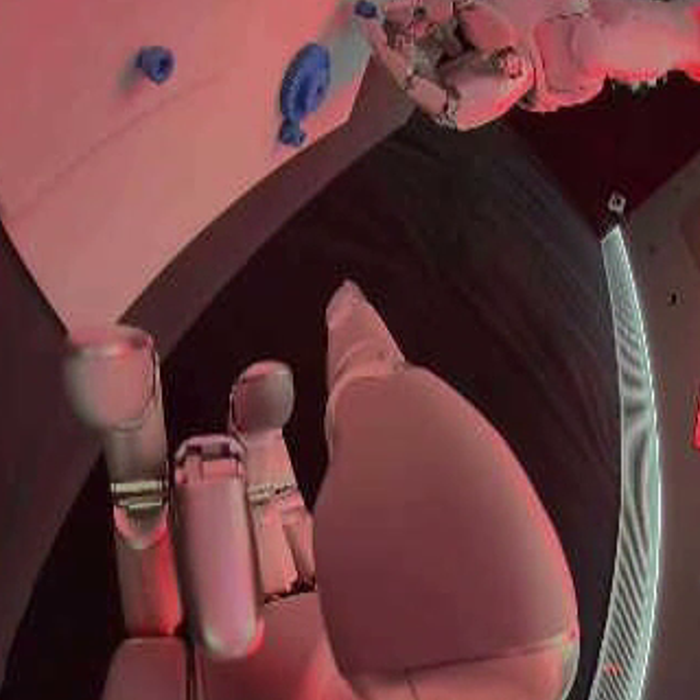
Query: As seen in the photo, which lies farther from the camera: pixel (222, 189) or pixel (138, 241)?
Result: pixel (222, 189)
Query: Which is at less depth: pixel (248, 298) or pixel (267, 103)?
Result: pixel (267, 103)
Query: How far off is pixel (278, 202) from whoever took this picture? I need it in centimeters. Round it. Digits only.
Result: 37
Query: How far back from the lens is pixel (226, 322)? I need it in centimeters. Round it. Digits only.
Result: 34
